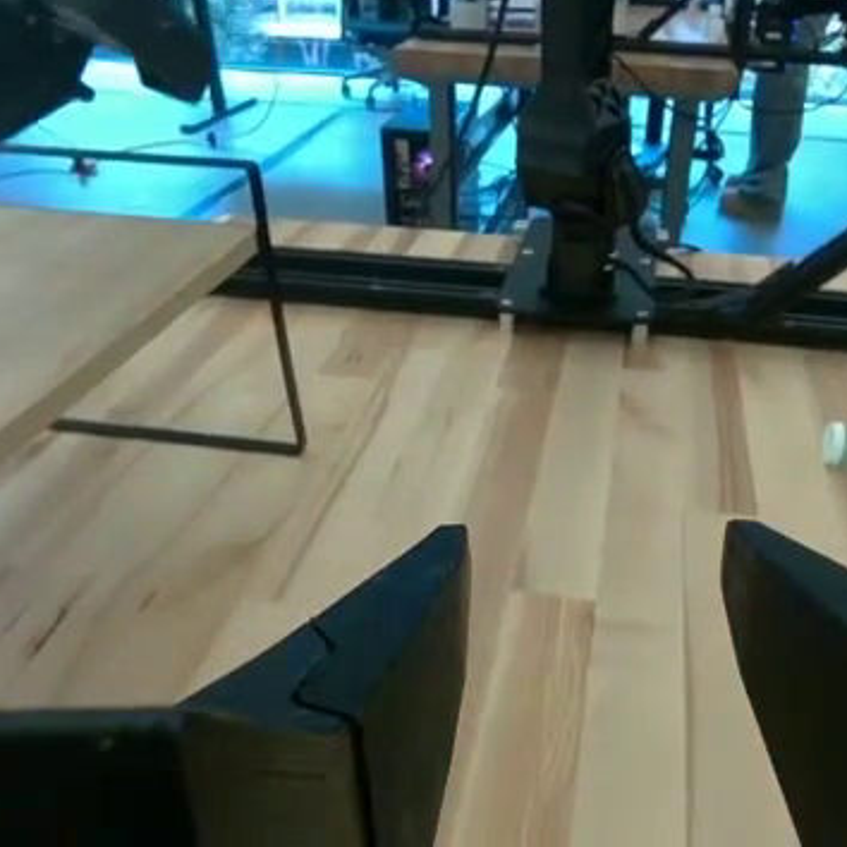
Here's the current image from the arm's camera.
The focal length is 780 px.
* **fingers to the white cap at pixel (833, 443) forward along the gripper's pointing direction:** 0.362m
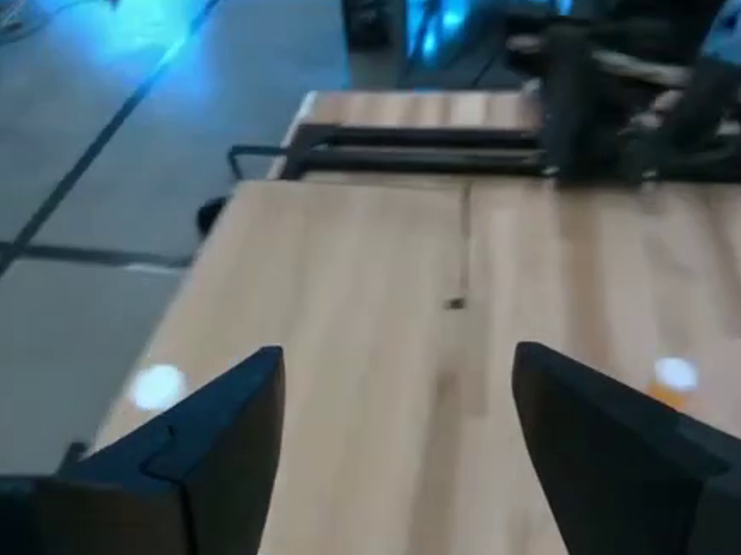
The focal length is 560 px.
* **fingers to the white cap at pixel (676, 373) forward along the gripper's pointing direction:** 0.271m
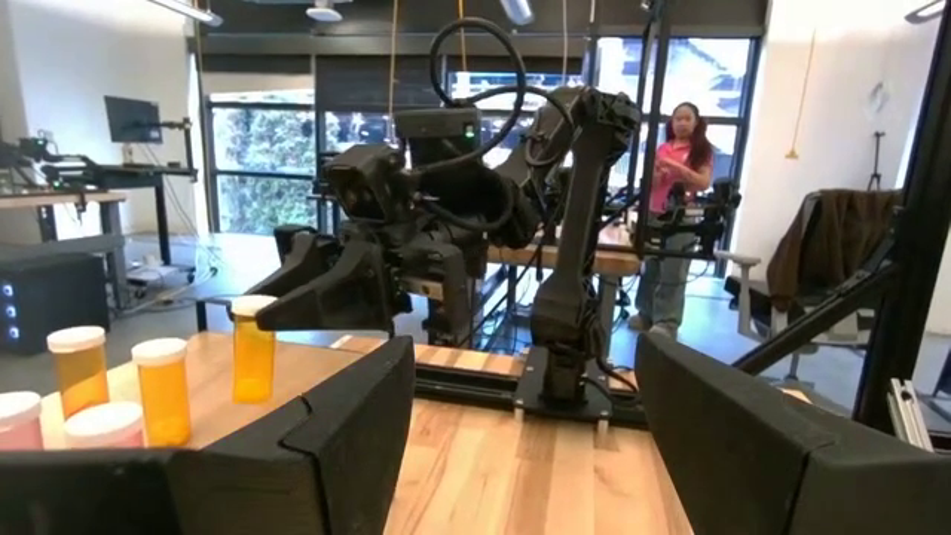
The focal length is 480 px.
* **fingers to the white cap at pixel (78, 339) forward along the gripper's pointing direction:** 0.157m
